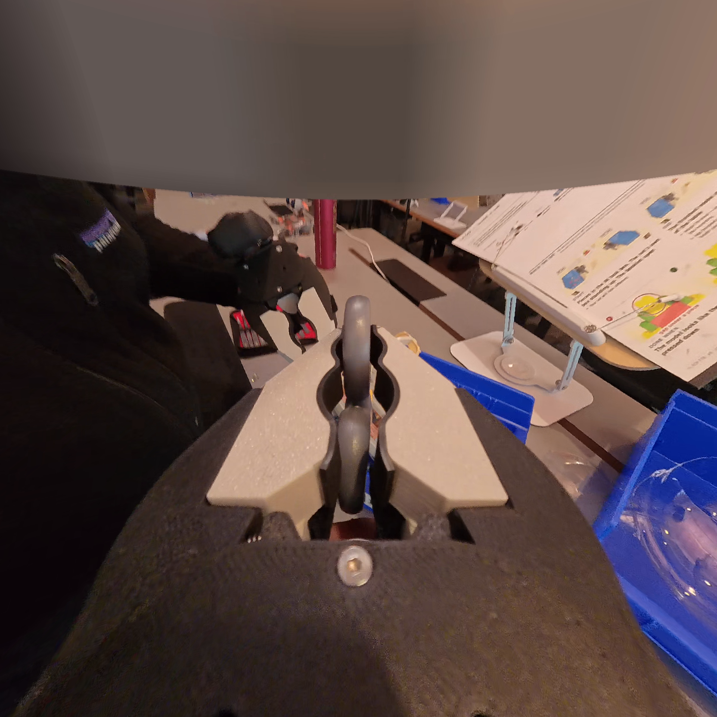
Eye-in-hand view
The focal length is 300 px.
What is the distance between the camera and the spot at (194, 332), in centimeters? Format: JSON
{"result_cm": 57.6}

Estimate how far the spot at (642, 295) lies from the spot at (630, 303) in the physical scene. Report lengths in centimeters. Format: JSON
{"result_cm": 1.5}

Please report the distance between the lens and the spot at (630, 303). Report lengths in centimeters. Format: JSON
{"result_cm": 37.5}

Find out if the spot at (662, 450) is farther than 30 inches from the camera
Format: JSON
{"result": false}

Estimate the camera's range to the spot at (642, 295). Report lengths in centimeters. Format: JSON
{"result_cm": 37.2}

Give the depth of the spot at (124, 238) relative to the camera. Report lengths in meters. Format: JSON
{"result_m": 0.256}

